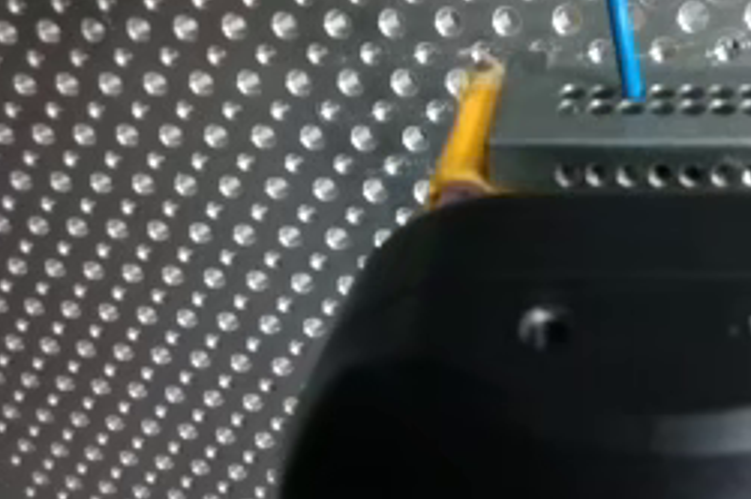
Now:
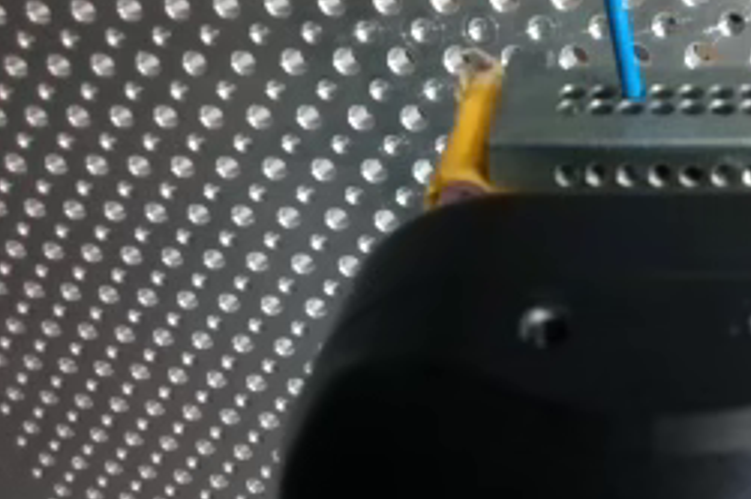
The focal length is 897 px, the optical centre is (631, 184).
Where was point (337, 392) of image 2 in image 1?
on the gripper
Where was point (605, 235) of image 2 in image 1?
on the gripper
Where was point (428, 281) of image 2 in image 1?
on the gripper
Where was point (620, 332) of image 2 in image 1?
on the gripper
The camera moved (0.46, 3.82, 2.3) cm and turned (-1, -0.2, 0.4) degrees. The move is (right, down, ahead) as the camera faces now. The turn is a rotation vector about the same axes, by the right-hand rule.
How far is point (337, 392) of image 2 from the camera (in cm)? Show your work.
Same point in image 1: it moves with the camera, so can't triangulate
Depth by eye: about 7.6 cm
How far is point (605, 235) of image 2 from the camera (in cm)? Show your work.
Same point in image 1: it moves with the camera, so can't triangulate
Depth by eye: about 8.8 cm
